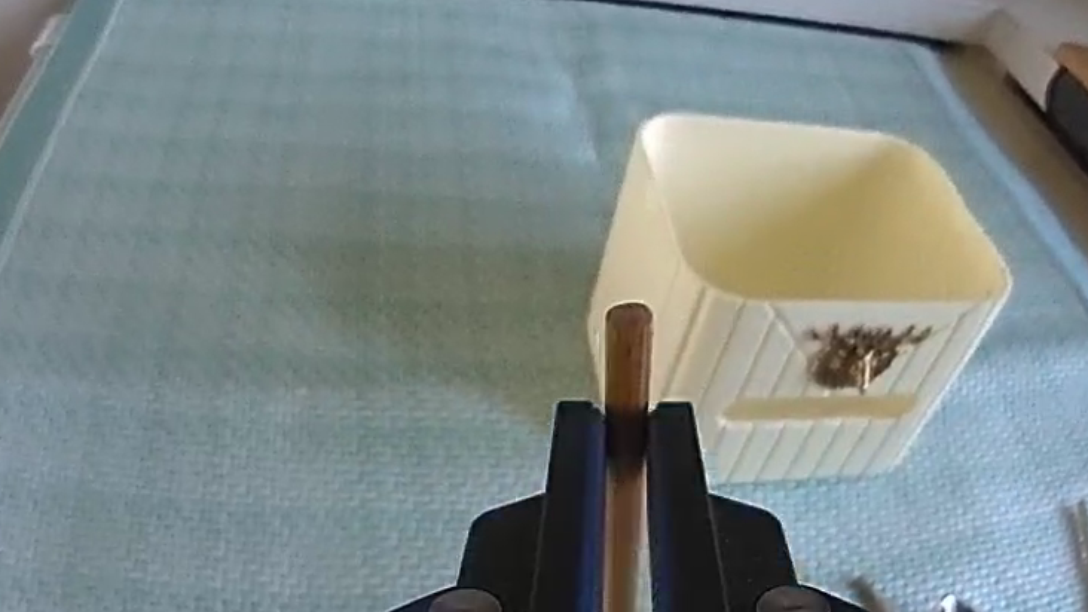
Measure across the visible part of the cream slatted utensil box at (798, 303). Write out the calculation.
True size ≈ 17.4 cm
Edge pixels: (781, 479), (816, 127)
Size in the image = √((816 - 781)² + (479 - 127)²) = 354 px
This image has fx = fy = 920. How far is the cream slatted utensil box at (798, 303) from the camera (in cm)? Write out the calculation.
Depth = focal length × true size / size in the image = 920 × 17.4 / 354 = 45.2 cm
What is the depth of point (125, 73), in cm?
57.5
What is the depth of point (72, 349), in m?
0.391
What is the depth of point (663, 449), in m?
0.111
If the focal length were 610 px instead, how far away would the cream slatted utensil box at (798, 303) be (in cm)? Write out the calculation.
Depth = focal length × true size / size in the image = 610 × 17.4 / 354 = 30.0 cm
